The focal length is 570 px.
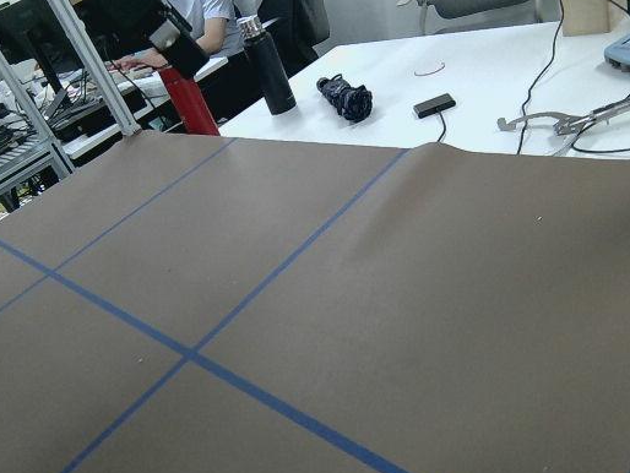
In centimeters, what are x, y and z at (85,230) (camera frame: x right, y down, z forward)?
(-38.9, -0.9, 96.0)

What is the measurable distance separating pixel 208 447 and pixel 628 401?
0.320 metres

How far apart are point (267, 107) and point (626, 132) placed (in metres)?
0.909

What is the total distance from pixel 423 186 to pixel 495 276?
198 millimetres

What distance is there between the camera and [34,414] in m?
0.597

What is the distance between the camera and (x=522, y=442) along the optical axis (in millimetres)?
377

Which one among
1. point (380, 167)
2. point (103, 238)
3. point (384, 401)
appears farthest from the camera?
point (103, 238)

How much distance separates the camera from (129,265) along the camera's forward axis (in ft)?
2.626

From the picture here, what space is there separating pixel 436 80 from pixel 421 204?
0.649m

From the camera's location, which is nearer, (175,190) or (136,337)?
(136,337)

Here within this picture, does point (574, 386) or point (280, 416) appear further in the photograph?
point (280, 416)

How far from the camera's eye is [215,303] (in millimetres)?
646

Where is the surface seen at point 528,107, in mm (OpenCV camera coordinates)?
(367, -222, 968)

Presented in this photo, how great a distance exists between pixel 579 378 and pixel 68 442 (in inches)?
18.01

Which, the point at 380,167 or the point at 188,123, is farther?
the point at 188,123

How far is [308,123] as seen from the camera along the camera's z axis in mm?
1288

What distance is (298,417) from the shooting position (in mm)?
465

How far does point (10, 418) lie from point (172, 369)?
0.194m

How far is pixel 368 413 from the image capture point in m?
0.443

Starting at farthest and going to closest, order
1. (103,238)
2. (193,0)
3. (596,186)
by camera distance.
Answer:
(193,0)
(103,238)
(596,186)

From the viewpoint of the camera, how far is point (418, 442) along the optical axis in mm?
406

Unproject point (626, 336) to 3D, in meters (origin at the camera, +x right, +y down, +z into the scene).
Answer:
(0.229, 0.073, 0.413)

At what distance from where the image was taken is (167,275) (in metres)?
0.738
